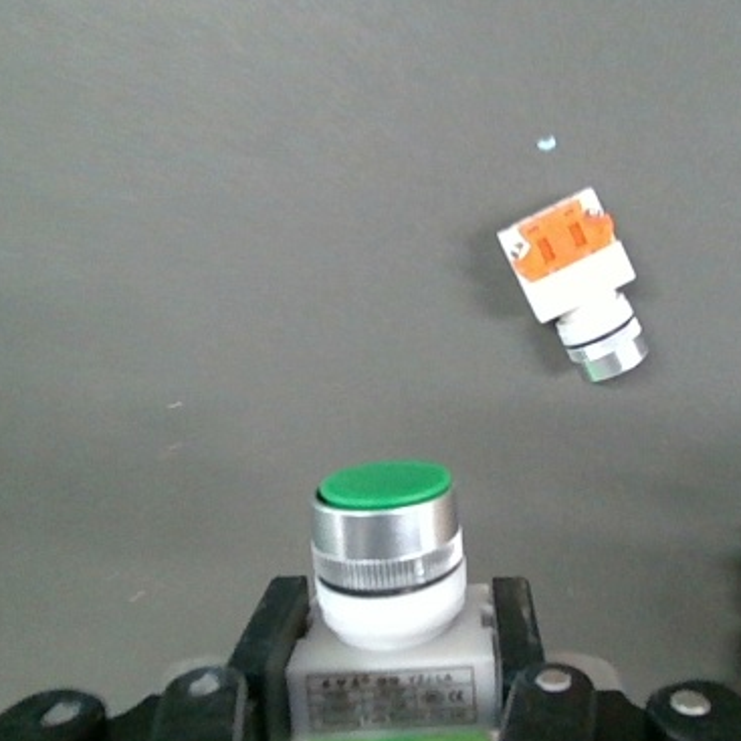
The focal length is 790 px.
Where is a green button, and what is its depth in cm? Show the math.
Position in the image: (378, 483)
Endpoints: (319, 493), (451, 478)
Apparent size = sqrt((451 - 319)^2 + (493 - 478)^2) = 133 px
Actual size: about 2.5 cm
Depth = focal length * actual size / apparent size = 790 * 2.5 / 133 = 14.8 cm
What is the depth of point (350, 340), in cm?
30.3
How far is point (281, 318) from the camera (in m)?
0.301
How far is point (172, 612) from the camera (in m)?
0.328
